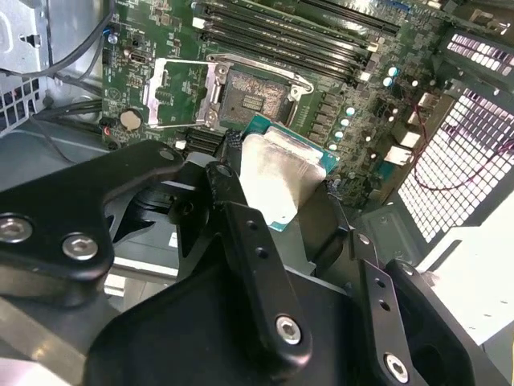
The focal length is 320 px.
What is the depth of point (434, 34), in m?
0.271
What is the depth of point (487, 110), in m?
0.233
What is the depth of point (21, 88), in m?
0.285
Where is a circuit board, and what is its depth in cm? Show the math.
Position in the image: (352, 72)
Edges: (104, 104), (411, 104)
Apparent size = 411 − 104 = 307 px
Real size ≈ 29.9 cm
Depth = focal length × real size / apparent size = 320 × 29.9 / 307 = 31.2 cm
